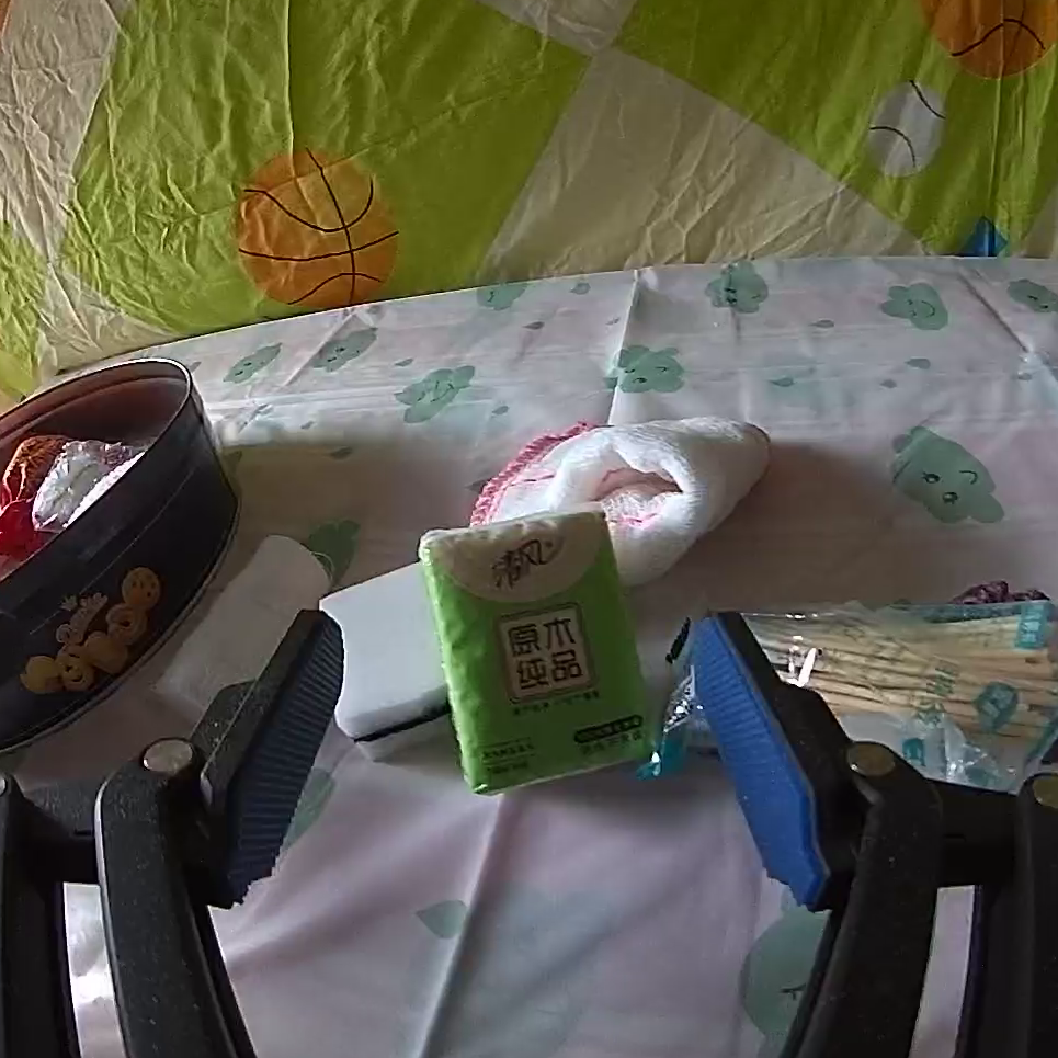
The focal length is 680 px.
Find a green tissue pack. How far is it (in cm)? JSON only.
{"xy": [547, 694], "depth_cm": 15.6}
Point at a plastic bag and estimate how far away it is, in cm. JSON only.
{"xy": [967, 689], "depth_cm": 11.1}
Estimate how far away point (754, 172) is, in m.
0.428
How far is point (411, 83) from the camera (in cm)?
41.4
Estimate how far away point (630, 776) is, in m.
0.166
